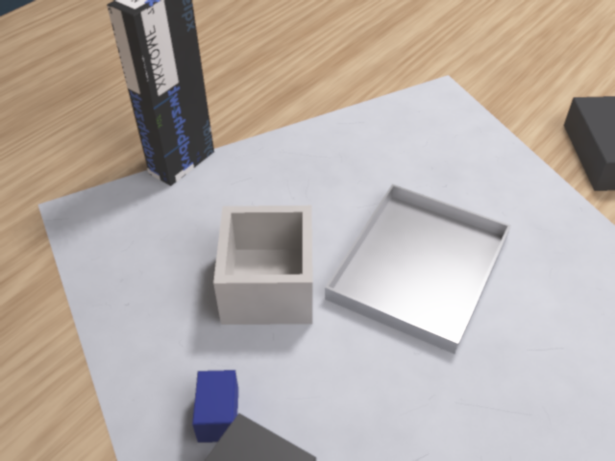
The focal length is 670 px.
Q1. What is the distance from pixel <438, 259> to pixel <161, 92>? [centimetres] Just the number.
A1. 26.9

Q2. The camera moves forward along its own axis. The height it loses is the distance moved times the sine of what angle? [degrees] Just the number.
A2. 47

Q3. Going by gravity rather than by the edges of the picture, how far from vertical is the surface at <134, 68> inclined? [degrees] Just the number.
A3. 0

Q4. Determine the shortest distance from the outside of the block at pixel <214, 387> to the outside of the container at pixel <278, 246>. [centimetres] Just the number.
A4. 5.6

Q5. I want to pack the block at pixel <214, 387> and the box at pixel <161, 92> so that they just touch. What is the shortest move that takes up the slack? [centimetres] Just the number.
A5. 21.8

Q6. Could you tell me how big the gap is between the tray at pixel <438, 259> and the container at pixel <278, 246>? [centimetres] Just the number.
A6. 1.0

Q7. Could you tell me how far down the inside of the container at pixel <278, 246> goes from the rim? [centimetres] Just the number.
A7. 4.5

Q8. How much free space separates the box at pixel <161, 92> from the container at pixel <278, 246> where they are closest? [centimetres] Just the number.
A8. 9.8

